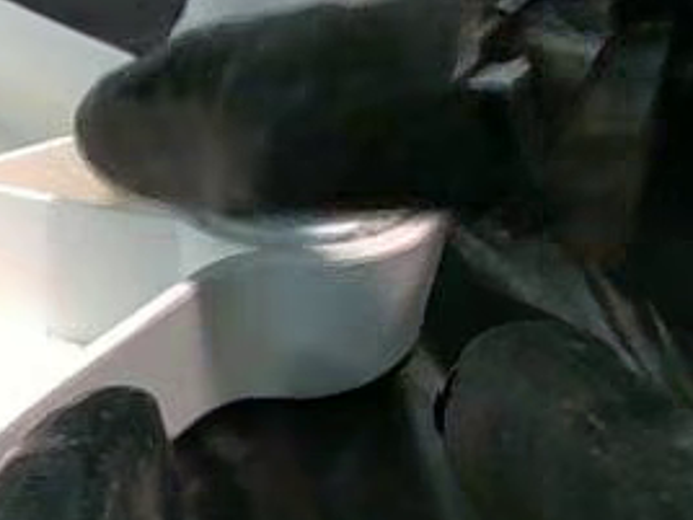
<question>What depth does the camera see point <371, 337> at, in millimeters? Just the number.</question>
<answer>154</answer>
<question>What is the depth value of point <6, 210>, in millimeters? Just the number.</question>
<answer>147</answer>
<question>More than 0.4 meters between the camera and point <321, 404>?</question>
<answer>nope</answer>
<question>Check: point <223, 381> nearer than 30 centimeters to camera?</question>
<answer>yep</answer>
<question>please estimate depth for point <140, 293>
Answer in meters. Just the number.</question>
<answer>0.149</answer>
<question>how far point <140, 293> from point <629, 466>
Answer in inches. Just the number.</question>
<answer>3.6</answer>
